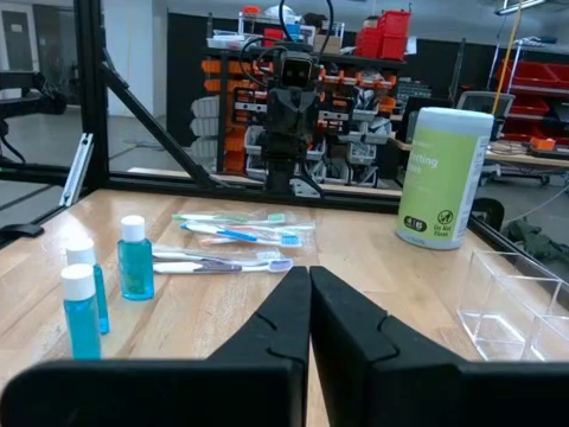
depth of the surface at (106, 354) (cm) = 32
depth of the surface at (245, 154) (cm) = 261
Distance (the surface at (106, 354), the surface at (223, 225)) (cm) = 29
